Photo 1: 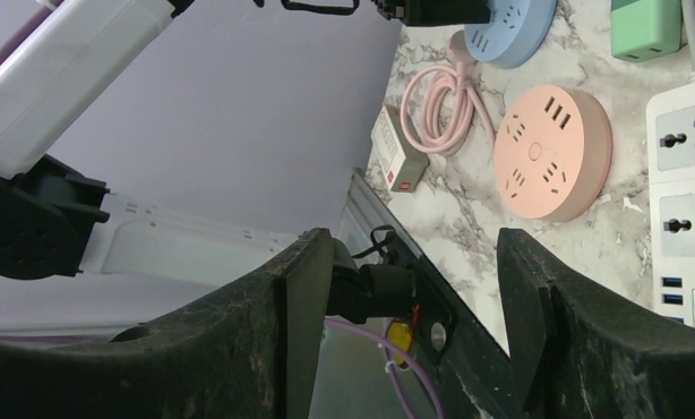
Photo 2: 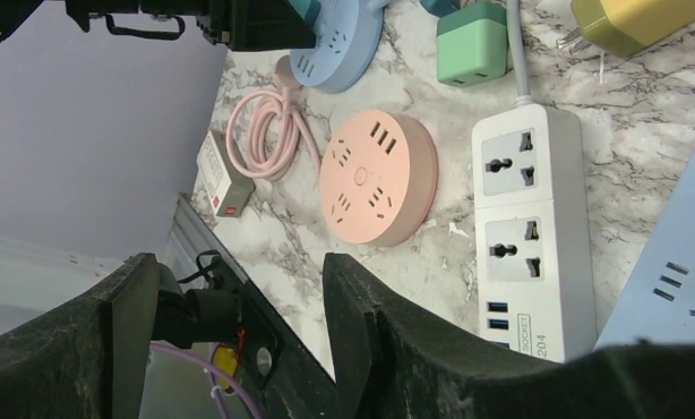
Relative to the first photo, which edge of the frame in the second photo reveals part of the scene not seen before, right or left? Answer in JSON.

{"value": "right"}

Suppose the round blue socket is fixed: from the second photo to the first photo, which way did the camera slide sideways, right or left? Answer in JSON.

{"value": "left"}

